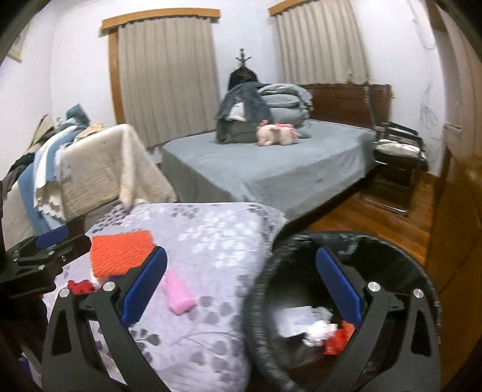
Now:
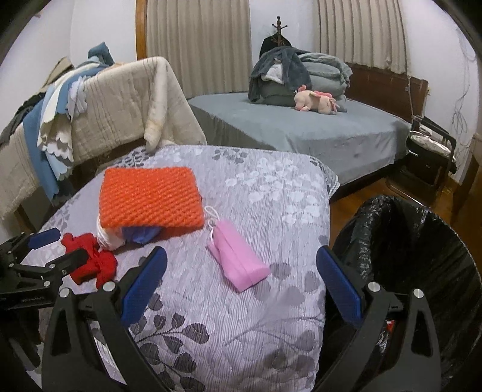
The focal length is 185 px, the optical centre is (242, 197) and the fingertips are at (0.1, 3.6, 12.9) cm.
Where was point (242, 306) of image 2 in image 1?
[180, 324]
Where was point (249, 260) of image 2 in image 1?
[182, 294]
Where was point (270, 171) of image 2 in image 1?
[213, 223]
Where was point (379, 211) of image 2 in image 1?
[291, 250]
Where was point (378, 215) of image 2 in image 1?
[290, 254]
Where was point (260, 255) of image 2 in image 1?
[194, 291]
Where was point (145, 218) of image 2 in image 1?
[121, 270]
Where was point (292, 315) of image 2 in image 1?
[209, 330]
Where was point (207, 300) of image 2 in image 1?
[160, 320]
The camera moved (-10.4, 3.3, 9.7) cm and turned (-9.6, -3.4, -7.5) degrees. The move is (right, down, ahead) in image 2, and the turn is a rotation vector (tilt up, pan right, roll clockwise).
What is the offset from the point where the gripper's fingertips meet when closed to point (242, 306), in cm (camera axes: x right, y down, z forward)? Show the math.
Match in image 1: (180, 324)
Lens distortion: too large to triangulate
Depth: about 16.2 cm
Right of the camera: about 0.1 cm
Down from the camera: about 10.9 cm
From the fingertips = (right, down, depth) - fingertips = (0.1, 10.9, 16.2) - (0.1, 3.6, 12.9) = (0.0, 7.3, 3.3) cm
Between the fingers? no
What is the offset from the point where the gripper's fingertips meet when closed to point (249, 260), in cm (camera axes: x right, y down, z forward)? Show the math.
Match in image 1: (182, 294)
Lens distortion: too large to triangulate
Depth: about 18.3 cm
Right of the camera: about 0.8 cm
Down from the camera: about 6.4 cm
From the fingertips = (right, down, depth) - fingertips = (0.8, 6.4, 18.3) - (0.1, 3.6, 12.9) = (0.7, 2.8, 5.4) cm
Between the fingers? no
